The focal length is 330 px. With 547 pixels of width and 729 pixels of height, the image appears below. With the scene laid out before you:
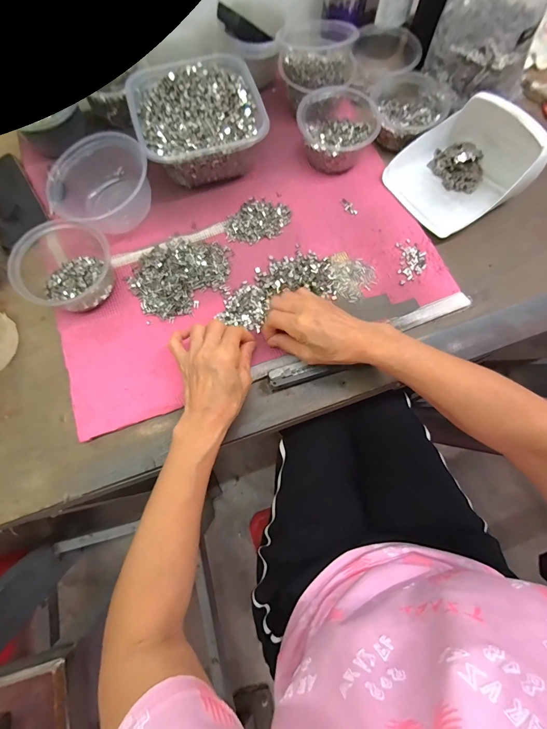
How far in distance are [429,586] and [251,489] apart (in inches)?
30.05

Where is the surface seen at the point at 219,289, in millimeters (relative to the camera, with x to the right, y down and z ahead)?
(-74, -102, 448)

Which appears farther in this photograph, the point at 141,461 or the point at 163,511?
the point at 141,461

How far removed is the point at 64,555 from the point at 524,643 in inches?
39.75

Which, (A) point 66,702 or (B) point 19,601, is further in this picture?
(B) point 19,601

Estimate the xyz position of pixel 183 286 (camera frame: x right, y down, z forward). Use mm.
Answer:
(-119, -104, 441)

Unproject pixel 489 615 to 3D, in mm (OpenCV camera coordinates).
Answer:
(164, 191, 251)

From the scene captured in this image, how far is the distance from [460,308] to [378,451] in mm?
264

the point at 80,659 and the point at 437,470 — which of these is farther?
the point at 437,470

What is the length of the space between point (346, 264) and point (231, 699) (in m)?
1.071

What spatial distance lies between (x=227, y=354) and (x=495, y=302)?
375mm

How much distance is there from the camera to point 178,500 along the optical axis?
31.7 cm

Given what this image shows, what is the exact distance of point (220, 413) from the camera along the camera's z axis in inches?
13.39

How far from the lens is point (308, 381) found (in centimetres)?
41.4

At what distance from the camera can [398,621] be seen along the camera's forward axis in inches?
11.04

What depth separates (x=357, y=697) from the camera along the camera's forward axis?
0.713ft

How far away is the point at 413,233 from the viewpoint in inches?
18.81

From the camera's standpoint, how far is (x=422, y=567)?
395 millimetres

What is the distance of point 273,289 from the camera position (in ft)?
1.438

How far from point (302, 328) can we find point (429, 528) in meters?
0.397

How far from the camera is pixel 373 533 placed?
50.9 cm

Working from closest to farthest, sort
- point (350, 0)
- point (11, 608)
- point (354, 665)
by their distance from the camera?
1. point (354, 665)
2. point (350, 0)
3. point (11, 608)

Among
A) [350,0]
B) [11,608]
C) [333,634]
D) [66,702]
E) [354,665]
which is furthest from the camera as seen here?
[11,608]
